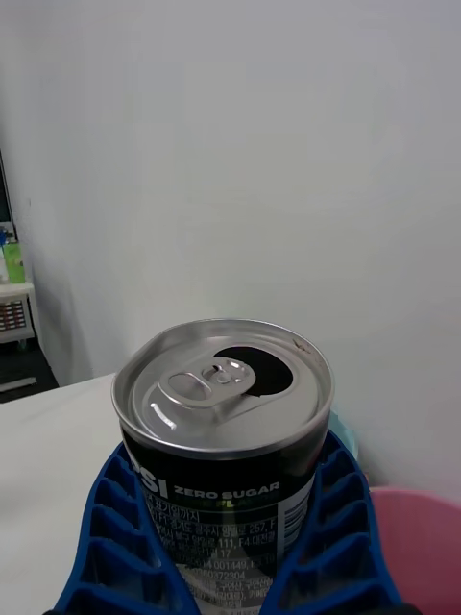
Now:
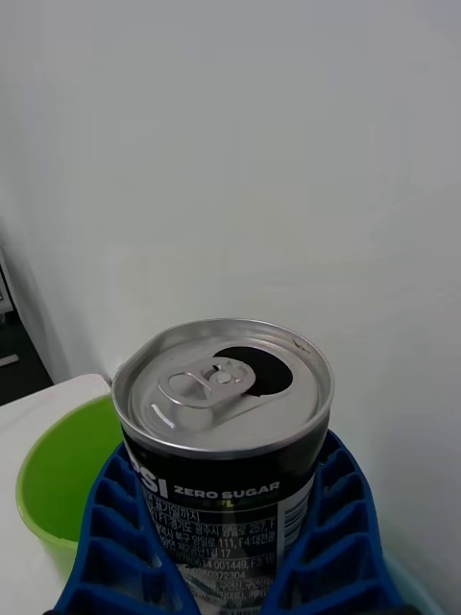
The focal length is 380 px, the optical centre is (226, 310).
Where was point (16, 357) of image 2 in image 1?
[34, 380]
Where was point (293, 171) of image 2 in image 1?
[283, 213]
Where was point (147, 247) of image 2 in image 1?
[192, 261]
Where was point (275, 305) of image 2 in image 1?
[272, 285]
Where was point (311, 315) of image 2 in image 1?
[291, 288]
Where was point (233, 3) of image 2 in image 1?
[258, 134]
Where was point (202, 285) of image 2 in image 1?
[229, 281]
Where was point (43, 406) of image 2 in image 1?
[87, 392]
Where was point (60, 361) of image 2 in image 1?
[84, 376]
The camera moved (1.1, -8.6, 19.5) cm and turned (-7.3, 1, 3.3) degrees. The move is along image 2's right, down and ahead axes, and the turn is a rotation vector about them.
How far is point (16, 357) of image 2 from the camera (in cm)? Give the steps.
In image 1: (34, 380)
Lens distortion: small
Without the rotation = (34, 380) rotated by (7.3, -1, -3.3) degrees = (32, 342)
Shift in x = 32 - 16 = 16 px
Pixels from centre = 32 - 226 = -194 px
Depth = (focal length * move right - pixels from centre * move ahead) / shift = (380 * 1.1 - (-194) * 19.5) / 16 = (418 - (-3783)) / 16 = 4201 / 16 = 262.6 cm
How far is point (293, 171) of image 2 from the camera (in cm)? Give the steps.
In image 1: (283, 213)
Lens distortion: small
Without the rotation = (283, 213) rotated by (7.3, -1, -3.3) degrees = (271, 157)
Shift in x = 271 - 293 = -22 px
Pixels from centre = 271 - 226 = 45 px
Depth = (focal length * move right - pixels from centre * move ahead) / shift = (380 * 1.1 - 45 * 19.5) / (-22) = (418 - 877.5) / (-22) = -459.5 / (-22) = 20.9 cm
